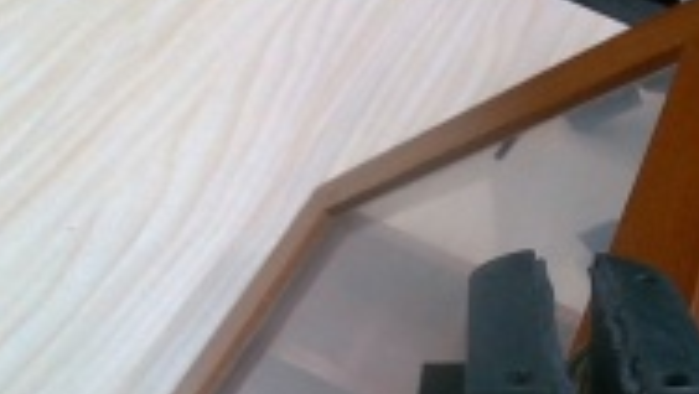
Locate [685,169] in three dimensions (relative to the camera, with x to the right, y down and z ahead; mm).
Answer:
(67, -6, 154)

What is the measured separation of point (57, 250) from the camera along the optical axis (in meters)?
0.366

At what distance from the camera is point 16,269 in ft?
1.176

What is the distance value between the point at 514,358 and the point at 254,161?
33.5cm

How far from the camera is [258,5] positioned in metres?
0.481

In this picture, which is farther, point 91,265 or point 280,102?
point 280,102

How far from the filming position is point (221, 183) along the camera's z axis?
398 mm

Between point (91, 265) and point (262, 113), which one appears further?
point (262, 113)

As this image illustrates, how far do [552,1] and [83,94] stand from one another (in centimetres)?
28.3

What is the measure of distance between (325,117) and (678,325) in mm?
355

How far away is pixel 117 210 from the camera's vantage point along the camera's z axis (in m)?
0.383

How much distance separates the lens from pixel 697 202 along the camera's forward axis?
13.7cm

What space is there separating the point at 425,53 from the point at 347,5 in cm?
5.6

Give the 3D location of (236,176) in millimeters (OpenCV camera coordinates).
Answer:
(-52, -9, 401)

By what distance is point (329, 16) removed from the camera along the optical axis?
1.581 feet

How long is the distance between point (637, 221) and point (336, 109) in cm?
29.3

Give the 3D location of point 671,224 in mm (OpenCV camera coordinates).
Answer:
(59, 5, 141)

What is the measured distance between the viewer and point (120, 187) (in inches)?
15.37

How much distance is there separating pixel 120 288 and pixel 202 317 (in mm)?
36

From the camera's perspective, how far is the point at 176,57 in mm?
448
